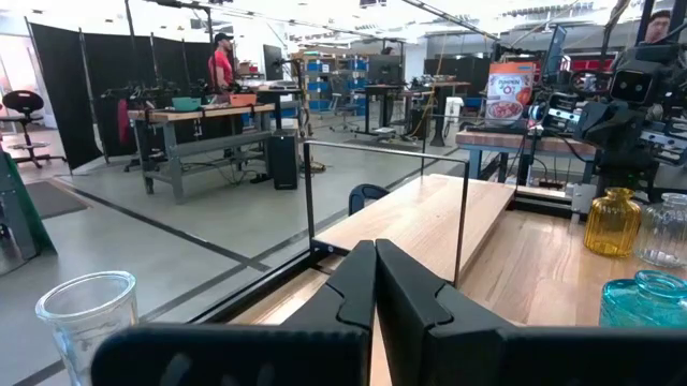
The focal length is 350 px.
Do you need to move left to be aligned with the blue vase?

no

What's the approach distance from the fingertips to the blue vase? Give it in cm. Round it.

14

